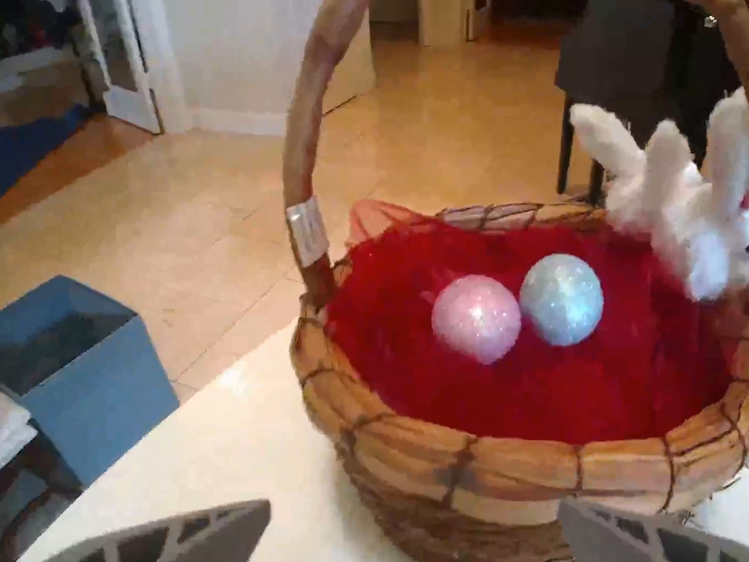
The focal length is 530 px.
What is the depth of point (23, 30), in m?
3.682
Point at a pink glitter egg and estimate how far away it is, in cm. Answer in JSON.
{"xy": [474, 313], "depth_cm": 22.7}
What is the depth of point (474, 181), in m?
2.447
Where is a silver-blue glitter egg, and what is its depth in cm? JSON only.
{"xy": [562, 294], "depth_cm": 24.6}
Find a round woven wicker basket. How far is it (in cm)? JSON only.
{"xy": [464, 502], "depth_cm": 19.3}
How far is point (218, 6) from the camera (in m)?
2.568
